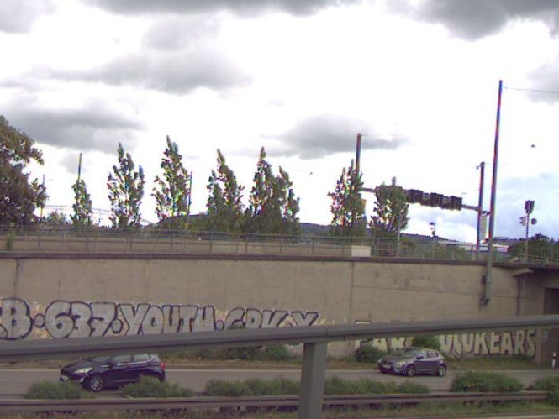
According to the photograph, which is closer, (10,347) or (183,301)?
(10,347)

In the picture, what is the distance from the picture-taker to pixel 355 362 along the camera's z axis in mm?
46055

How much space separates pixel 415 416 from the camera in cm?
2788

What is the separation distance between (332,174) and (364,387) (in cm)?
4087

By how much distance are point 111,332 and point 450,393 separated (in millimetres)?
15622

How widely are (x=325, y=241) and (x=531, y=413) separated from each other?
28.5 meters

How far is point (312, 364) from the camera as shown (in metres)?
42.7

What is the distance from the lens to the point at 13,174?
146ft

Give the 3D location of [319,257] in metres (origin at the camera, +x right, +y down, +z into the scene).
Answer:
(2.15, 2.65, 49.16)

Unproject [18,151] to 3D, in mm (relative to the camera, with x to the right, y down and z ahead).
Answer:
(-14886, -3297, 45922)

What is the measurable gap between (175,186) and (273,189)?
10712 millimetres

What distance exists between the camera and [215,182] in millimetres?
58952

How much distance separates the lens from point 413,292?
5503 cm

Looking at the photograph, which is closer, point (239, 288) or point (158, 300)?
point (158, 300)

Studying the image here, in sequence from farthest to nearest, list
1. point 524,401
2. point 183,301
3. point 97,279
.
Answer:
point 183,301 → point 97,279 → point 524,401

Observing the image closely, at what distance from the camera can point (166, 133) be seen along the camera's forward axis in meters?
56.2

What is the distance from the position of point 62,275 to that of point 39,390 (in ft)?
56.0

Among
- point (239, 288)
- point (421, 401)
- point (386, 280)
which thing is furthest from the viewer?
point (386, 280)

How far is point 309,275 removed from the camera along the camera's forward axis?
48.5 m

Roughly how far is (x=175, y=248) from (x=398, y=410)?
16.3 meters

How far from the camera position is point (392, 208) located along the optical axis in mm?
70706

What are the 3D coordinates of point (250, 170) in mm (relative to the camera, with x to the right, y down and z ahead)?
(-2493, -3130, 70670)

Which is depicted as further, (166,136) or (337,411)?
(166,136)
